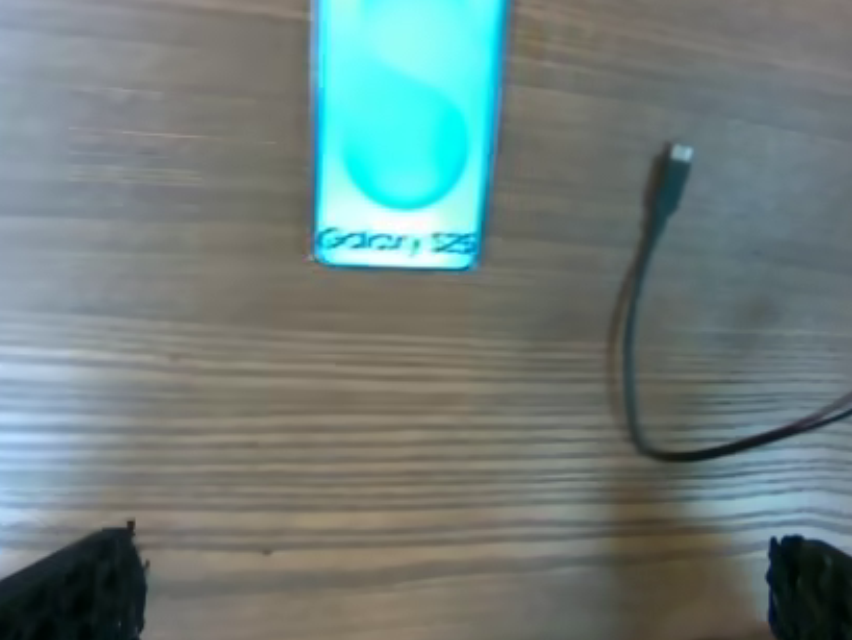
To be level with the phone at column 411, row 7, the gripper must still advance 20.7 centimeters.
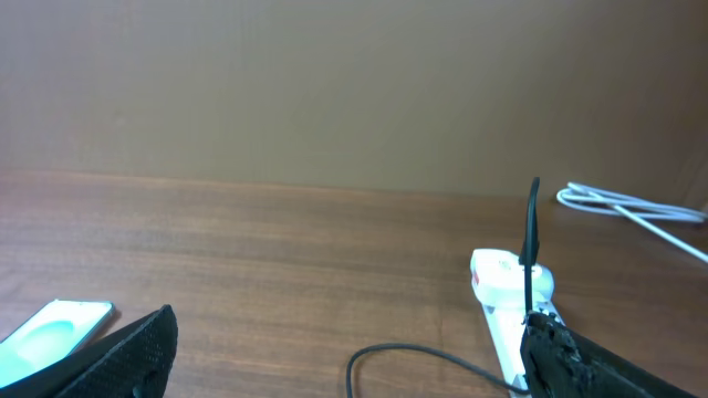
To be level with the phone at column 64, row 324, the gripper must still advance 17.4 centimeters.
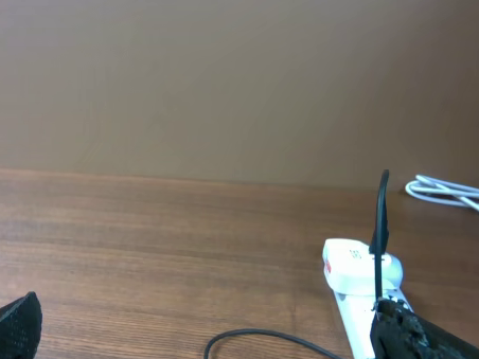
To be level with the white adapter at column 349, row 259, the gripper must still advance 20.7 centimeters.
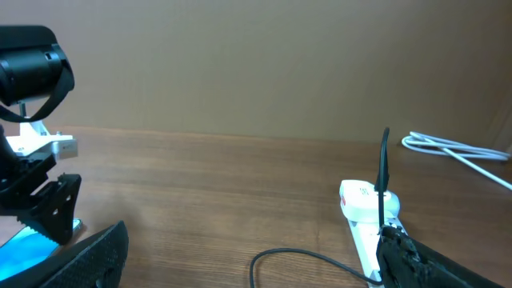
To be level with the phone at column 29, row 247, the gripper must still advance 15.6 centimeters.
